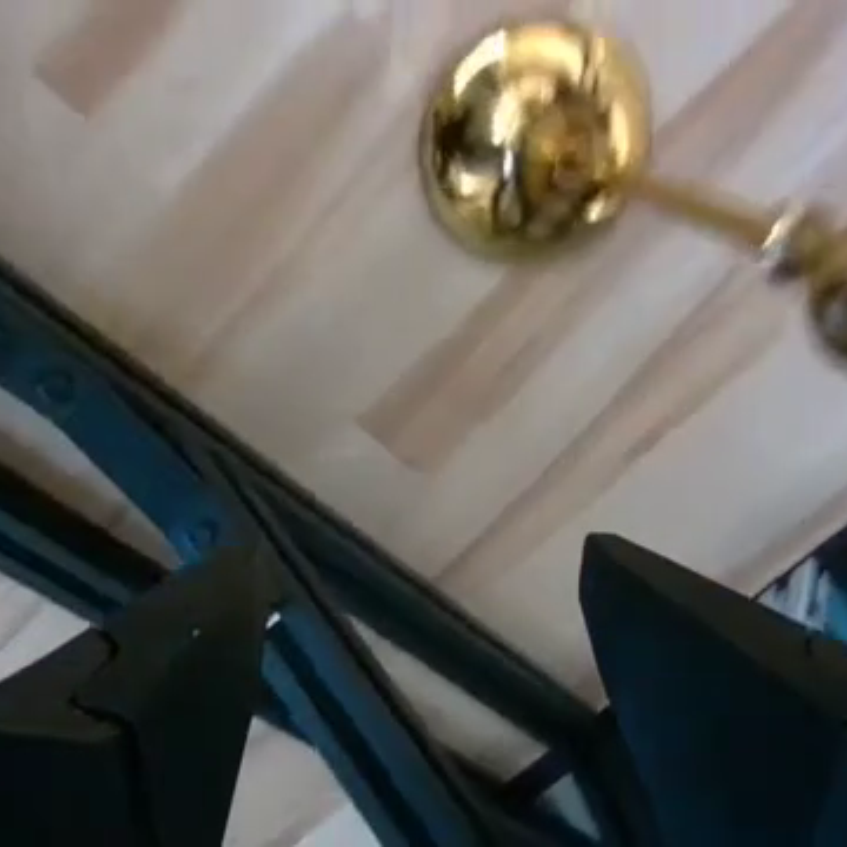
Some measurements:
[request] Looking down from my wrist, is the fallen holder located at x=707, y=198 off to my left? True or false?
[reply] False
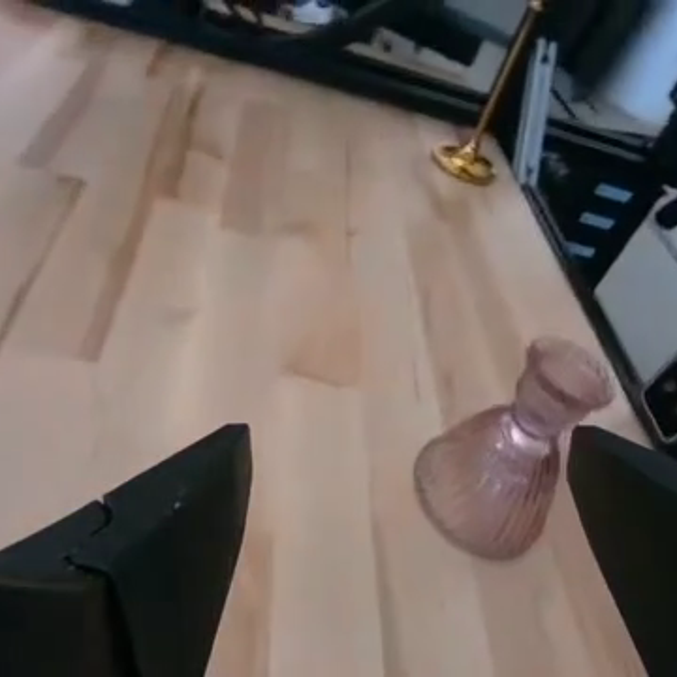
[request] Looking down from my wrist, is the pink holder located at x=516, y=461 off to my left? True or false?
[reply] False
